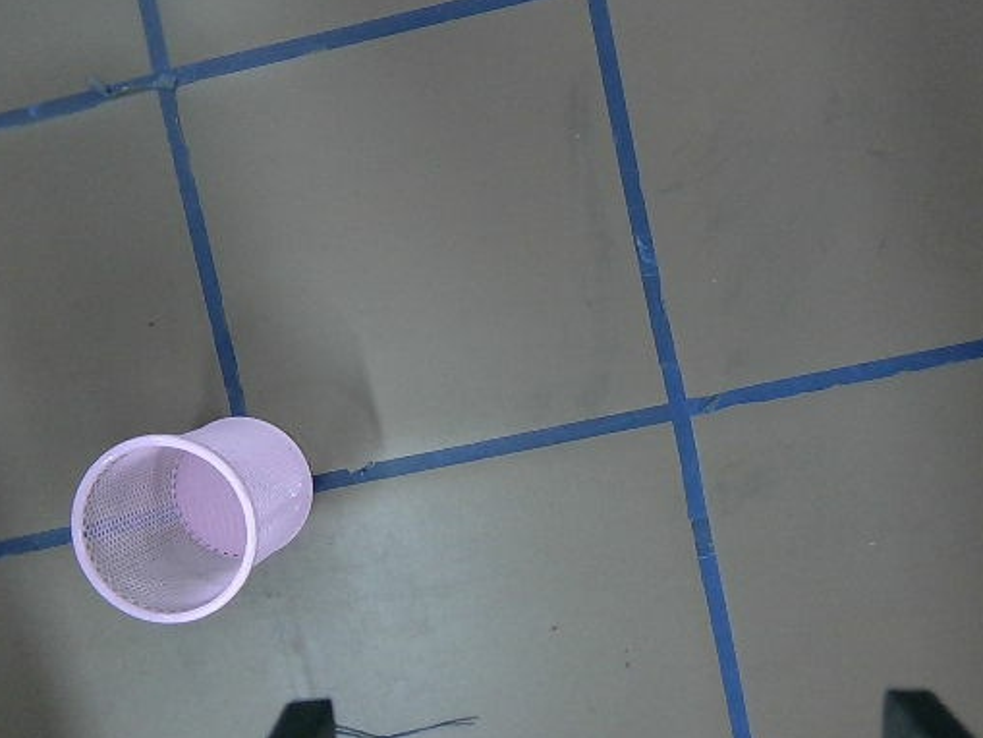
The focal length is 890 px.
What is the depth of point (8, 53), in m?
0.50
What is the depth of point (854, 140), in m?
0.48
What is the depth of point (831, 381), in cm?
49.4
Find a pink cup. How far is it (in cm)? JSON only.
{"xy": [178, 514], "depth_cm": 51.0}
